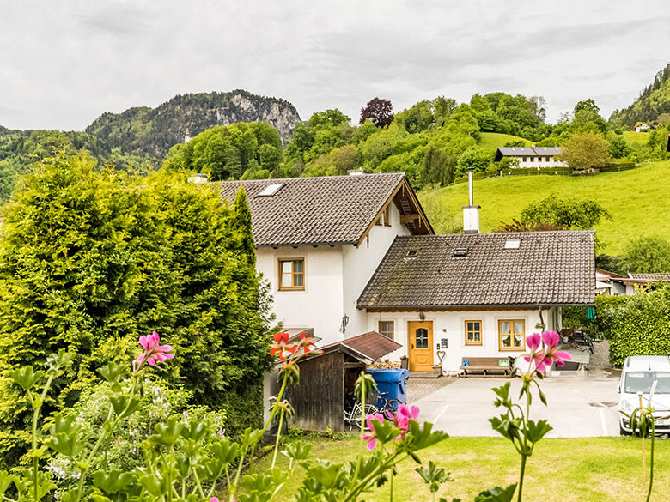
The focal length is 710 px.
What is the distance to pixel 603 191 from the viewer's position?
61.6m

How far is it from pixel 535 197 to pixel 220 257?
52.0m

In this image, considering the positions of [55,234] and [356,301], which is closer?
[55,234]

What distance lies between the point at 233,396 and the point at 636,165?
225ft

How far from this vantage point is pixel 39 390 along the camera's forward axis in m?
10.7

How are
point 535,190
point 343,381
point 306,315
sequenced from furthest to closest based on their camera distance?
point 535,190, point 306,315, point 343,381

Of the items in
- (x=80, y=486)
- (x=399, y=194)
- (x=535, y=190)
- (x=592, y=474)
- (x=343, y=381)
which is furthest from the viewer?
(x=535, y=190)

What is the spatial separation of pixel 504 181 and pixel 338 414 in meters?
54.0

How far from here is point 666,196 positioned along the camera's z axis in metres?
58.1

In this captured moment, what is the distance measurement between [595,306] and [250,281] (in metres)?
15.4

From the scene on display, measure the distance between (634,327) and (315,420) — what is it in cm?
1337

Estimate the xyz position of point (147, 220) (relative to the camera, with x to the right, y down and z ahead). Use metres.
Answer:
(-3.01, -0.50, 11.16)

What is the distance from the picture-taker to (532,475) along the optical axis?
12.8 meters

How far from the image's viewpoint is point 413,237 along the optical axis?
95.5ft

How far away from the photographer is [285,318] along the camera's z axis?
22516 millimetres

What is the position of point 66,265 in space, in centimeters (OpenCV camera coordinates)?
(-395, 21, 1020)

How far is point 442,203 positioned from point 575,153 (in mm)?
23511

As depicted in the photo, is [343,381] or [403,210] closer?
[343,381]

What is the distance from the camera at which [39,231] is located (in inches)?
407

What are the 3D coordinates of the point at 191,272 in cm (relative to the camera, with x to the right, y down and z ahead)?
(-254, 36, 1237)

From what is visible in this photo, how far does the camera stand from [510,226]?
44.0 meters

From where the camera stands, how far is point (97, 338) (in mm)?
10370
